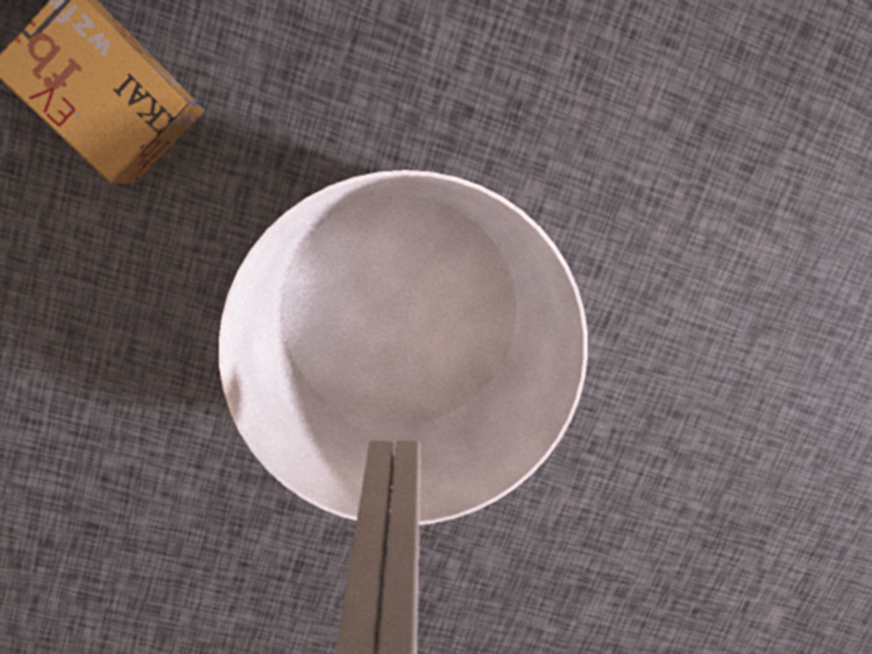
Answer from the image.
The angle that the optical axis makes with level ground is 76 degrees.
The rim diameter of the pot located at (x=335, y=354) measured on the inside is 4.3 inches.
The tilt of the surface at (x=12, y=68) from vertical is 90 degrees.
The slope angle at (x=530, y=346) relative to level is 80 degrees.
